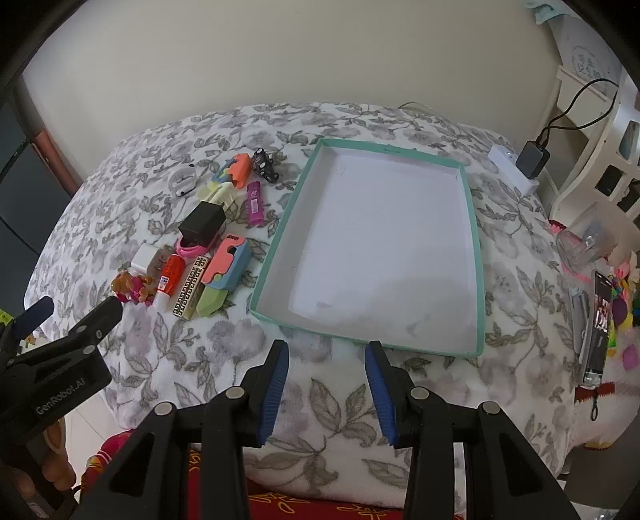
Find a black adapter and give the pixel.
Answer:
(532, 159)

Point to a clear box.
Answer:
[588,242]

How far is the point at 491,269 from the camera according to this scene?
0.264 meters

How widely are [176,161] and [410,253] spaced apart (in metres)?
0.501

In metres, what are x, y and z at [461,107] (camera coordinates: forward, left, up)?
(0.418, -0.335, 0.425)

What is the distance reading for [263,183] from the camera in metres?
0.350

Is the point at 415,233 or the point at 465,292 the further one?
the point at 415,233

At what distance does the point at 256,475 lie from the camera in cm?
18.0

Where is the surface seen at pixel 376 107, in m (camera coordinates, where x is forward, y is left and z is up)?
(0.454, -0.119, 0.401)

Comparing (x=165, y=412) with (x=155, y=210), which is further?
(x=155, y=210)

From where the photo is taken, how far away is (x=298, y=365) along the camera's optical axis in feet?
0.760

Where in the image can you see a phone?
[597, 326]

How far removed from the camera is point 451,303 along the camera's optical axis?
24.7cm

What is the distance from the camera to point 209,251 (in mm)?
300

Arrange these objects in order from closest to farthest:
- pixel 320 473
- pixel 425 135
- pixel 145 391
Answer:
pixel 320 473 < pixel 145 391 < pixel 425 135

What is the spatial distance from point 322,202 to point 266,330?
0.597ft

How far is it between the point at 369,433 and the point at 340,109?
0.584m

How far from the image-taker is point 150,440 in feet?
0.164

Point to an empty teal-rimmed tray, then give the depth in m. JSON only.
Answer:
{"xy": [475, 257], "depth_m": 0.249}

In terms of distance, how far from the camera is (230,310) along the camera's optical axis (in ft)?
0.859

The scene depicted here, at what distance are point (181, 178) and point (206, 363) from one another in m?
0.307
